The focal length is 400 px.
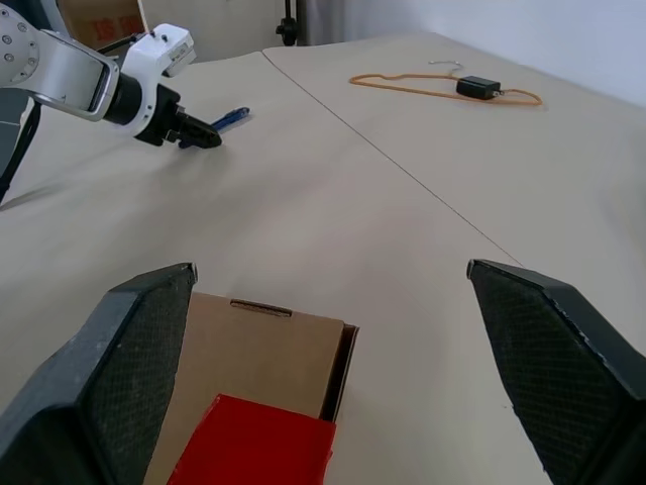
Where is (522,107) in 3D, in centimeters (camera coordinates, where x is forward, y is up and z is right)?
(55.0, 18.7, 29.2)

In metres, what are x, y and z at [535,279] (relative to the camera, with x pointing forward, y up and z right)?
(0.079, -0.008, 0.045)

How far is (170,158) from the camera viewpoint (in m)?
0.461

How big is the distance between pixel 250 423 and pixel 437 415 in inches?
4.66

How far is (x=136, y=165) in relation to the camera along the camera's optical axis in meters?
0.451

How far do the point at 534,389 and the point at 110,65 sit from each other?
1.285ft

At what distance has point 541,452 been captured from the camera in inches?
2.82

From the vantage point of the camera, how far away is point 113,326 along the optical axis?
64 millimetres

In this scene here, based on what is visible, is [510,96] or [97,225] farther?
[510,96]

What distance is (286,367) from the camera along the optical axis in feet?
0.572

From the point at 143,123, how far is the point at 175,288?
1.139 ft

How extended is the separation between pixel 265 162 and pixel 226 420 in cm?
33.9

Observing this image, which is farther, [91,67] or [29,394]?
[91,67]

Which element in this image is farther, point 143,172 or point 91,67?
point 143,172

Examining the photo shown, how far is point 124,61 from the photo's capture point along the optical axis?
1.249ft

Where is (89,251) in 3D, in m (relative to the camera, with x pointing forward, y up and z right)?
(0.340, -0.009, -0.195)

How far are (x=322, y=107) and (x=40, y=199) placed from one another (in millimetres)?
364

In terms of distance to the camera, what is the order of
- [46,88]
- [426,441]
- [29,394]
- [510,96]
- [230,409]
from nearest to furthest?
[29,394]
[230,409]
[426,441]
[46,88]
[510,96]

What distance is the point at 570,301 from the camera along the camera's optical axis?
0.230ft

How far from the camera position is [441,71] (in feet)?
2.206

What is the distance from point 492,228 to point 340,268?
14.2 cm

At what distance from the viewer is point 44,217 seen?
38.1 centimetres

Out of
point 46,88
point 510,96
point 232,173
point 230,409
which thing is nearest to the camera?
point 230,409
